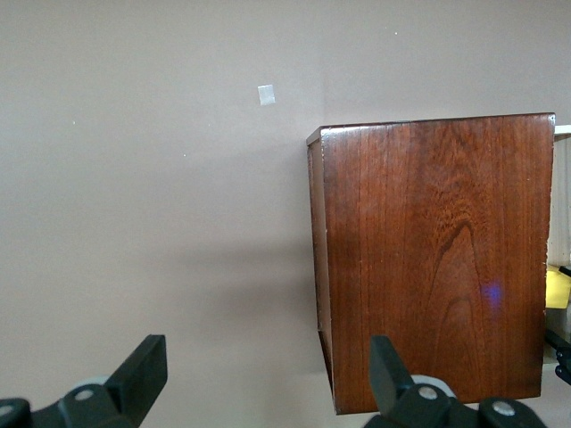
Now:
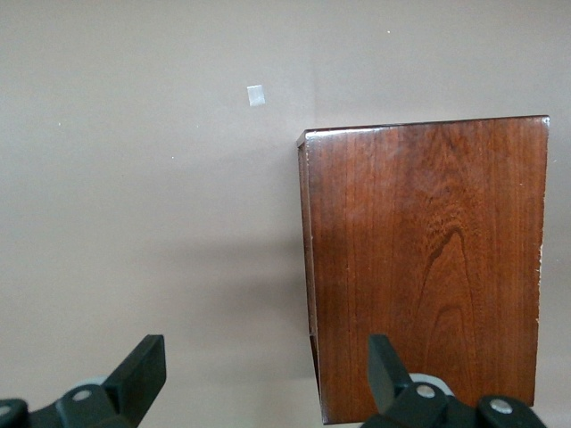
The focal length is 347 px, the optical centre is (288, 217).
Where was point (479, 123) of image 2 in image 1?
[488, 120]
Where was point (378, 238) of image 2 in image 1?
[390, 231]
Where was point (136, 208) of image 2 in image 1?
[148, 205]
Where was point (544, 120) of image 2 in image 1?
[550, 118]
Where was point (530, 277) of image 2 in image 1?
[537, 270]
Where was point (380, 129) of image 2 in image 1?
[392, 126]
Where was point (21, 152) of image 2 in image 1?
[36, 150]
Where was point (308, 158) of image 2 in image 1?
[323, 153]
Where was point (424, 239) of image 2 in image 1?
[434, 232]
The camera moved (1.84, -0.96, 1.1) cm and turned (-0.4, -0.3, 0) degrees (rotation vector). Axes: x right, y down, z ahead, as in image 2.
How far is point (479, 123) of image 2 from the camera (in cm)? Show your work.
Match in image 1: (488, 120)
Lens distortion: small
Without the rotation = (488, 120) rotated by (0.4, 0.3, 0) degrees = (491, 117)
Parallax in x = 491 − 479 = 12 px
Pixels from centre = 491 − 288 = 203 px
Depth = (focal length × move right − pixels from centre × move ahead) ÷ parallax = (347 × 1.84 − 203 × 1.1) ÷ 12 = (638.48 − 223.3) ÷ 12 = 415.18 ÷ 12 = 34.6 cm
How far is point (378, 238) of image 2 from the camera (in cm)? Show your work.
Match in image 1: (390, 231)
Lens distortion: small
Without the rotation = (390, 231) rotated by (0.4, 0.3, 0) degrees = (392, 229)
Parallax in x = 392 − 378 = 14 px
Pixels from centre = 392 − 288 = 104 px
Depth = (focal length × move right − pixels from centre × move ahead) ÷ parallax = (347 × 1.84 − 104 × 1.1) ÷ 14 = (638.48 − 114.4) ÷ 14 = 524.08 ÷ 14 = 37.4 cm
